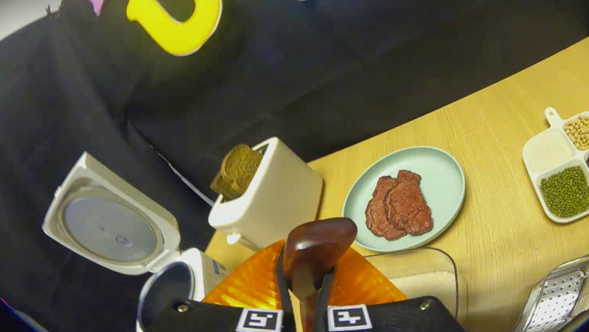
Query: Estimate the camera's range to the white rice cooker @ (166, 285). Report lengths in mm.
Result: The white rice cooker @ (166, 285) sits about 335 millimetres away.
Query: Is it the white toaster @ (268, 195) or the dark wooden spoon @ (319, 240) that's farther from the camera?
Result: The white toaster, by depth.
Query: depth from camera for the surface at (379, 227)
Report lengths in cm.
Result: Around 35.5 centimetres.
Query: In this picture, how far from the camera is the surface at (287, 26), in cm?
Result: Looks like 39.0 centimetres.
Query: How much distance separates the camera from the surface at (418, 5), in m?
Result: Around 0.279 metres.
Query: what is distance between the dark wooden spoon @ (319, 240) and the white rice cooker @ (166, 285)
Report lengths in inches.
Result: Roughly 15.0 inches in a straight line.
